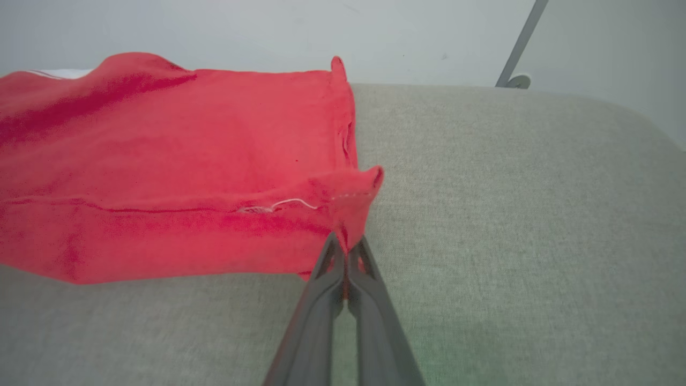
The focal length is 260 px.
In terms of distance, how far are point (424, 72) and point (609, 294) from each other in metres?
0.40

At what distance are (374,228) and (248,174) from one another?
94 millimetres

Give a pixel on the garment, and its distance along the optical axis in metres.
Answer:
(177, 177), 0.183 metres

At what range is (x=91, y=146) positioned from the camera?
7.91 inches

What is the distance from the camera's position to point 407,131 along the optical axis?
0.779 feet

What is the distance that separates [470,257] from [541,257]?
0.05 m

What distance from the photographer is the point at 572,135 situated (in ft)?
0.79

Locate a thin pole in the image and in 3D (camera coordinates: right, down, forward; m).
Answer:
[522,41], at (0.288, -0.274, 0.412)

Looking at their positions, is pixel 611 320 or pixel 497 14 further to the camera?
pixel 497 14

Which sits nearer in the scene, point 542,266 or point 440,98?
point 542,266

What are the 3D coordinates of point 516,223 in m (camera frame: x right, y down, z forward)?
(0.122, 0.008, 0.184)

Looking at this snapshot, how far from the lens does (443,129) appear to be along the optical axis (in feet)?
0.79

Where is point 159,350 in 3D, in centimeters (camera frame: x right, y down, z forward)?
(-10.0, 7.5, 13.9)

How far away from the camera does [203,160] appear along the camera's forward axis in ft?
0.63

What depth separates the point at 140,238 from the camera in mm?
157

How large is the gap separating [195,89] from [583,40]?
602 mm

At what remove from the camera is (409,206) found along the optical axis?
18.9 centimetres

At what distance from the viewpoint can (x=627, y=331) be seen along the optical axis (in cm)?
14.6

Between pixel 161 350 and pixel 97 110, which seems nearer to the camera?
pixel 161 350
